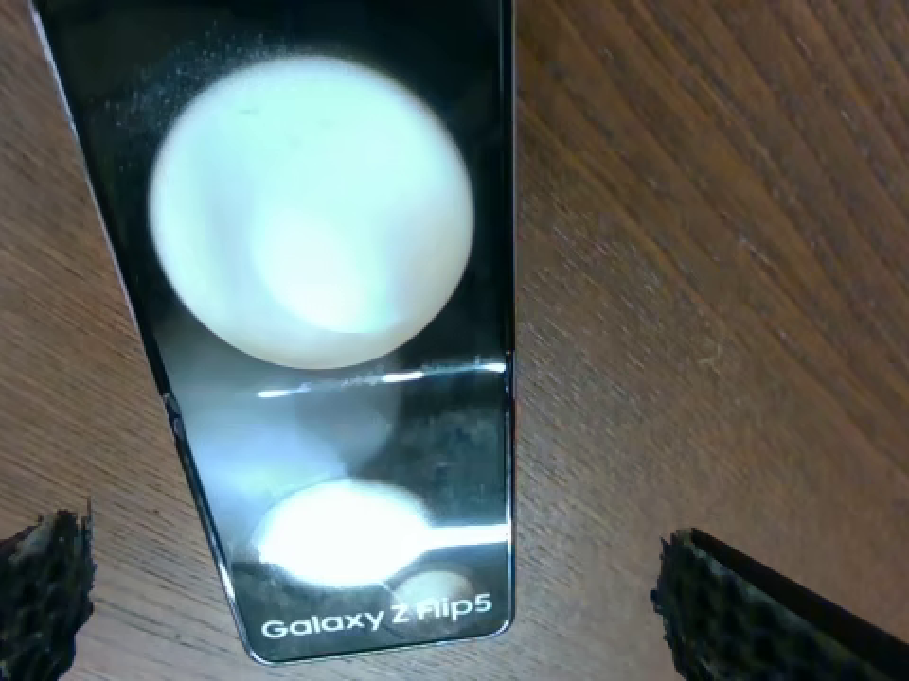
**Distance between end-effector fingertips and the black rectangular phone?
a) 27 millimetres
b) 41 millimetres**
b

